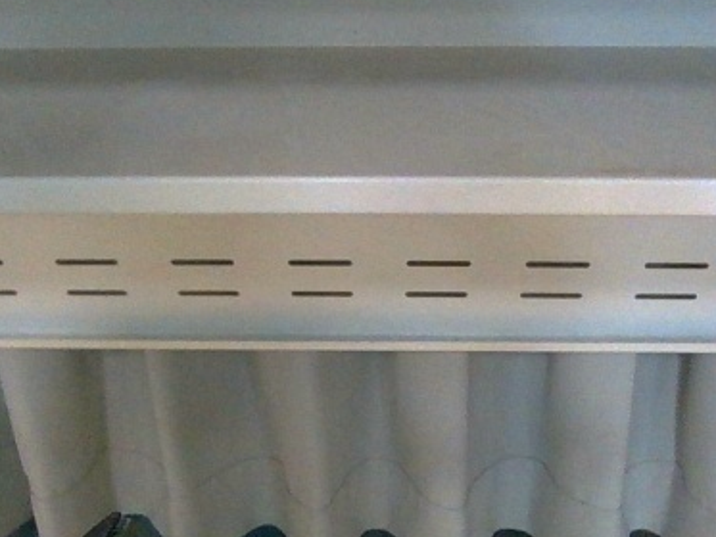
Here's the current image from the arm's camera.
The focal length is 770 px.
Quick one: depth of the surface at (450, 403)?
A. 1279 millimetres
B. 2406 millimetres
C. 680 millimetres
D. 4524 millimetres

C. 680 millimetres

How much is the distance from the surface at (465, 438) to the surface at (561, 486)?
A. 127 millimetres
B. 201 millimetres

A. 127 millimetres

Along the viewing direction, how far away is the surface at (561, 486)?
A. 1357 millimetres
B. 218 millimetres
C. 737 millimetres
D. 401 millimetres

C. 737 millimetres

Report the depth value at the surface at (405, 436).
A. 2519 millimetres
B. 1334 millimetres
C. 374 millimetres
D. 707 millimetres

D. 707 millimetres

